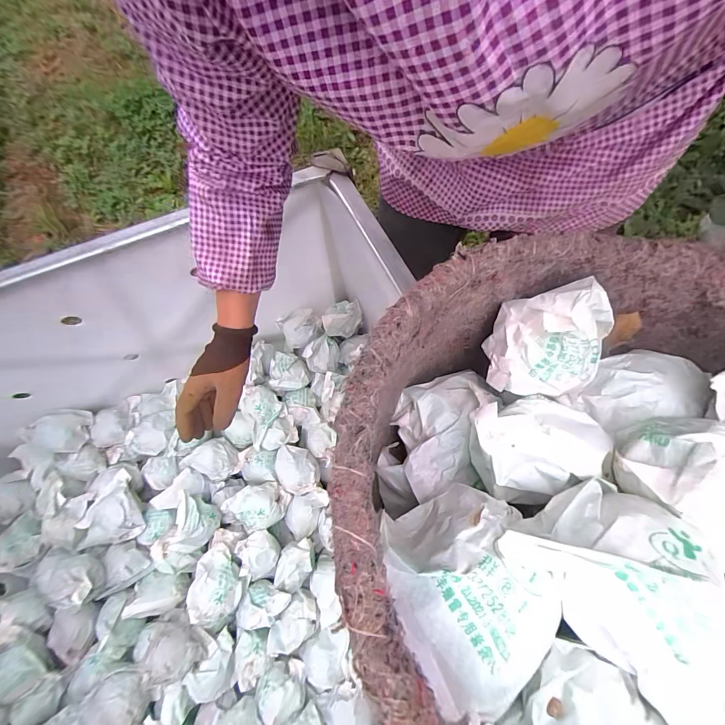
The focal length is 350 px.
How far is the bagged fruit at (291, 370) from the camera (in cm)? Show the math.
Edges: (268, 374), (310, 374)
Real size: about 10.6 cm
Apparent size = 310 - 268 = 42 px
Distance = focal length * real size / apparent size = 350 * 10.6 / 42 = 88.3 cm
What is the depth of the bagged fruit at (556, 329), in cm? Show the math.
Edges: (483, 343), (603, 343)
Real size: about 9.2 cm
Apparent size = 603 - 483 = 120 px
Distance = focal length * real size / apparent size = 350 * 9.2 / 120 = 26.8 cm
